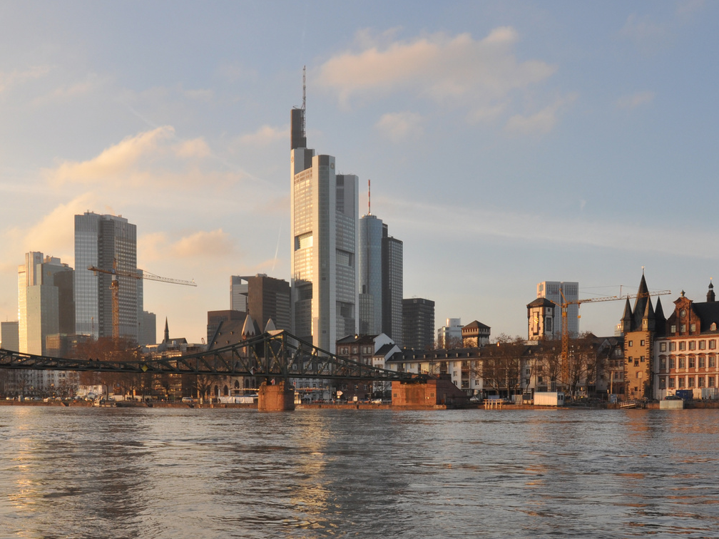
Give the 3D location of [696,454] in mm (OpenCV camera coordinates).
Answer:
(17560, 9665, 43893)

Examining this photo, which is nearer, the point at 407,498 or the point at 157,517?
the point at 157,517

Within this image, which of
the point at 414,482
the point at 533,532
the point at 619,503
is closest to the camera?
the point at 533,532

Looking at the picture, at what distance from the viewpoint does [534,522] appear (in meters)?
20.5

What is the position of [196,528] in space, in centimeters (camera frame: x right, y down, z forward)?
(-380, 607, 1988)

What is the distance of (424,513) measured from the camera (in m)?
22.4

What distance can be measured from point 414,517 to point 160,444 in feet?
123

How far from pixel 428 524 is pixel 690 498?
961 cm

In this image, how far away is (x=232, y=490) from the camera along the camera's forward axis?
92.9ft

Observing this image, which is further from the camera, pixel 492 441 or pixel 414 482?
pixel 492 441

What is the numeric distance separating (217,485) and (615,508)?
13.8 meters

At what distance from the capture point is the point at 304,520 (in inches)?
829

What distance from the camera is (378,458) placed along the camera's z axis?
42519 millimetres

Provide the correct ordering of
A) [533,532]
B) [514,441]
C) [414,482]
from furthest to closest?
[514,441]
[414,482]
[533,532]

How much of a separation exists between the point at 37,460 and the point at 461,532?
29.3m

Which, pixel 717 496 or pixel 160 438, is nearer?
pixel 717 496

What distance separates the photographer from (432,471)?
3529cm

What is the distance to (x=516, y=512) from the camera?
2241 centimetres

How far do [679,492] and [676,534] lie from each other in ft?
29.5

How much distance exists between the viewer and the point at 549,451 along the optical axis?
1853 inches

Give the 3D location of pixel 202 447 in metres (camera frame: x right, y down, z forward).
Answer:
(-9.81, 11.16, 53.42)

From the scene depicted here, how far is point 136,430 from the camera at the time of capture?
3029 inches

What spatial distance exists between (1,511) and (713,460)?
31.6 m
